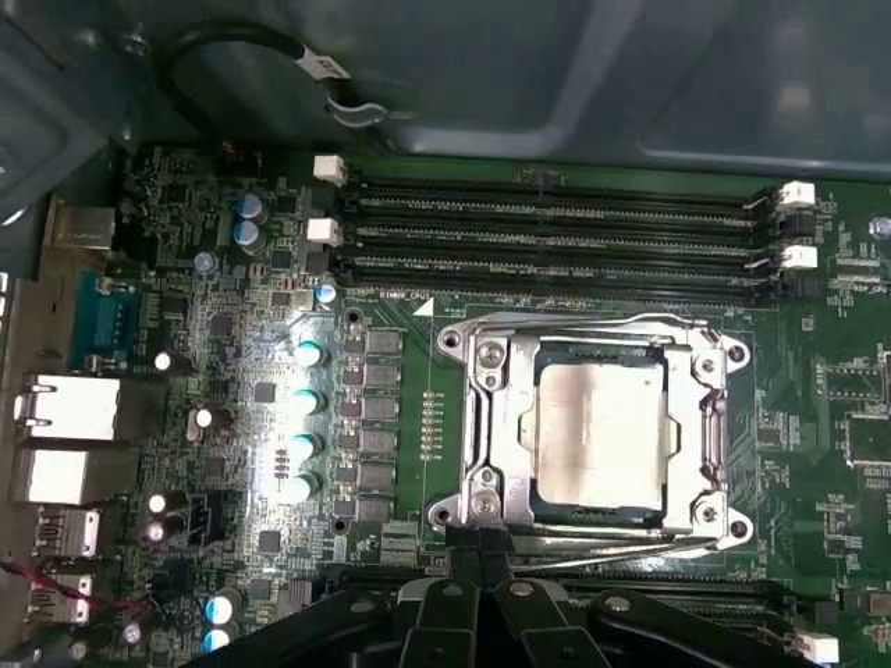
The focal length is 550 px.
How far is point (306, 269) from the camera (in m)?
0.167
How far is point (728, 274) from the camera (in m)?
0.184
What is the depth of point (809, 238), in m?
0.189
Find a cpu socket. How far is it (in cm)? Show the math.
Position in the image: (595, 451)
Opposite edges: (462, 434), (725, 437)
Size in pixels = √((725 - 462)² + (437 - 434)²) = 263 px
True size ≈ 8.4 cm
Distance from the camera = focal length × true size / size in pixels = 550 × 8.4 / 263 = 17.6 cm
